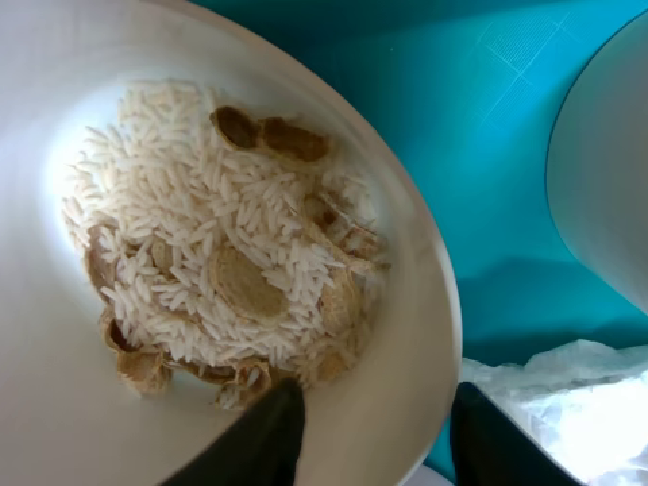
To tow the teal tray seen at <455, 69> toward the nearer side edge of the picture, do you pull it right?
=> Yes
Which half of the photo would you search to find the part of the white bowl seen at <47, 425>, right or left?
=> Left
If you were aiming the camera, would you swing it left or right to put the teal tray seen at <455, 69> dead centre?
=> Right
